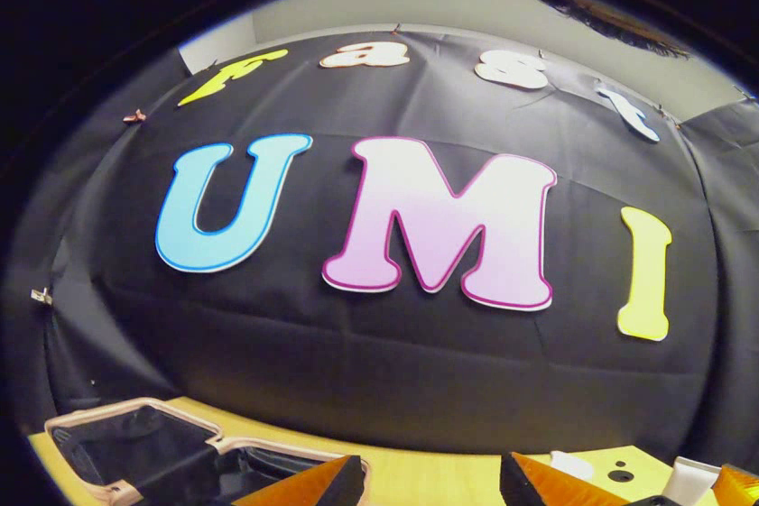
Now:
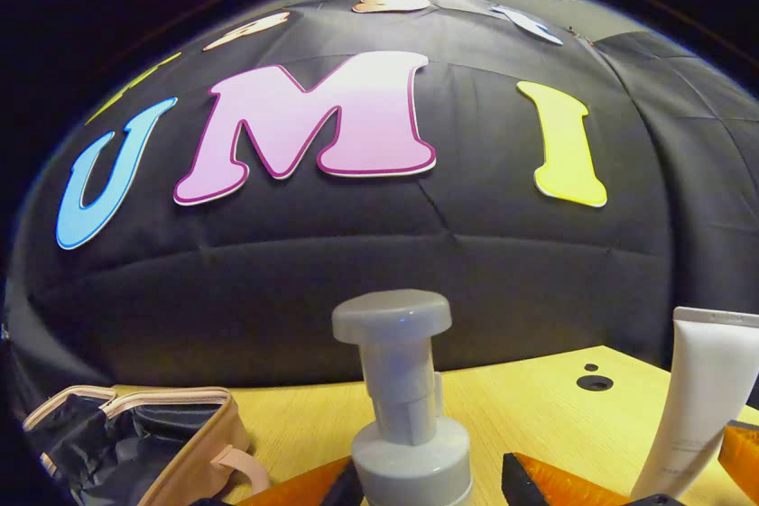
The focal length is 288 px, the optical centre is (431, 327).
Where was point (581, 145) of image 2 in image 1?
[660, 280]
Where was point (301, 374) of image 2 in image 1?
[397, 444]
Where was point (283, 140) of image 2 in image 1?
[435, 251]
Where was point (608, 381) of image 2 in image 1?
[631, 476]
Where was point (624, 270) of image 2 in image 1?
[663, 389]
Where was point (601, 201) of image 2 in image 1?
[662, 335]
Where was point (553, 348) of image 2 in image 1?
[595, 445]
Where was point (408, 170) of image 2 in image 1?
[529, 307]
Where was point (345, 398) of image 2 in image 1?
[432, 467]
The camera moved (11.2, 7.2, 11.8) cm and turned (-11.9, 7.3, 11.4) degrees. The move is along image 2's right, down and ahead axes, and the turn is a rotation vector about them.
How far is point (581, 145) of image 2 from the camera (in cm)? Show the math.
Same point in image 1: (660, 280)
Lens distortion: too large to triangulate
Depth ≈ 35.7 cm
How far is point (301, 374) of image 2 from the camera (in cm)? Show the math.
Same point in image 1: (397, 444)
Lens distortion: too large to triangulate
Depth ≈ 41.2 cm
